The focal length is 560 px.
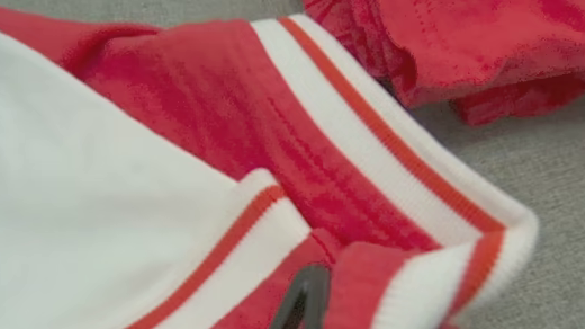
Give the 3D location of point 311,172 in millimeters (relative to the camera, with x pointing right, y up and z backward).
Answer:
(4, -2, -124)

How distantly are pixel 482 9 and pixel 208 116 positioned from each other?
8.7cm

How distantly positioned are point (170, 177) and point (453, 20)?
9.3 centimetres

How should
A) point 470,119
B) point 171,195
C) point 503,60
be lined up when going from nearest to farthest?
point 171,195
point 503,60
point 470,119

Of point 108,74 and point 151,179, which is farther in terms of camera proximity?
point 108,74

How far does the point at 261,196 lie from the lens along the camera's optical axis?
124 millimetres

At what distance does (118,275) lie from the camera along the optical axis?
0.437 feet

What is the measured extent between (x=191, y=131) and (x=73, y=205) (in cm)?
3.4

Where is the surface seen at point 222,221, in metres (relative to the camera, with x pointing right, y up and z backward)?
(-0.016, -0.013, -0.127)

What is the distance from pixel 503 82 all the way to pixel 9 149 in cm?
13.4

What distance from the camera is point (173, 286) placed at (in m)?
0.128

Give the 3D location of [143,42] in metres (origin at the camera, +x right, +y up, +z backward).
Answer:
(-0.039, 0.032, -0.153)

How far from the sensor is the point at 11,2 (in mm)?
257

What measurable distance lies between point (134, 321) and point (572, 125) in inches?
5.99

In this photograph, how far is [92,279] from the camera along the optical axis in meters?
0.135

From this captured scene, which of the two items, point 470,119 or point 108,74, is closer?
point 108,74

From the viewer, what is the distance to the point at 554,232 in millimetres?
162

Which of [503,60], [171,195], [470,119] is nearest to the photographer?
[171,195]

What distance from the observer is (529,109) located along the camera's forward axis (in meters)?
0.184

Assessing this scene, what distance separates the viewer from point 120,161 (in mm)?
137

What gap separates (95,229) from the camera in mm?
138

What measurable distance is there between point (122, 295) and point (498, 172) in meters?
0.120

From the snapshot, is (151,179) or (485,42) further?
(485,42)
